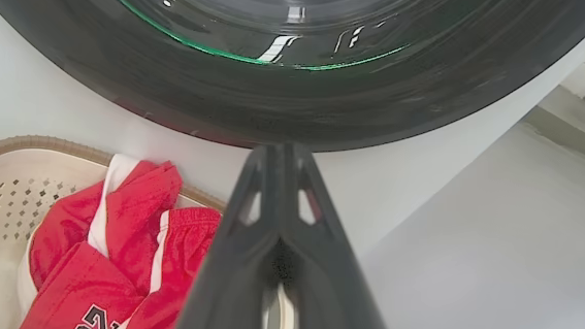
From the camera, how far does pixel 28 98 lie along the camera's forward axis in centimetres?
46.3

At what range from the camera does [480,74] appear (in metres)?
0.376

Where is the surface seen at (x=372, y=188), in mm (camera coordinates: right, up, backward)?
(81, -22, -525)

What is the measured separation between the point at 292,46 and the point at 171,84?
102 mm

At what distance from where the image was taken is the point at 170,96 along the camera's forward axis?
405 millimetres

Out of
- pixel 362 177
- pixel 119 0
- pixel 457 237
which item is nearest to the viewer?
pixel 119 0

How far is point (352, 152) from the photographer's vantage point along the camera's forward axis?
49.2 centimetres

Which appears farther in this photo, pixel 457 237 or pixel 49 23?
pixel 457 237

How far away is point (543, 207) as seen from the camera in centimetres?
118.7

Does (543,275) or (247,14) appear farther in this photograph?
(543,275)

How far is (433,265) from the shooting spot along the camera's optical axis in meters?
0.868

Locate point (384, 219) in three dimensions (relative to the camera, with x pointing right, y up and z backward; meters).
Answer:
(0.098, -0.056, -0.559)

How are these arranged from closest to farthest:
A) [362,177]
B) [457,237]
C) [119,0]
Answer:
1. [119,0]
2. [362,177]
3. [457,237]

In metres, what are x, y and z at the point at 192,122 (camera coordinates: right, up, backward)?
(-0.083, 0.035, -0.419)

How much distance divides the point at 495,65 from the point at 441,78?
0.040 meters

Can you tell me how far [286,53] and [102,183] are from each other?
8.53 inches

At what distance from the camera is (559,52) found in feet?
1.167

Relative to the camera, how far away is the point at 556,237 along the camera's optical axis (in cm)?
113.0

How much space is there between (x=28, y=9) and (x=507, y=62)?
36.0 centimetres

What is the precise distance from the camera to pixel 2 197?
1.520 ft

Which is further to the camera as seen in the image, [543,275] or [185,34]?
[543,275]

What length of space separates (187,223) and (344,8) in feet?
0.755

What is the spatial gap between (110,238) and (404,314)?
463 mm
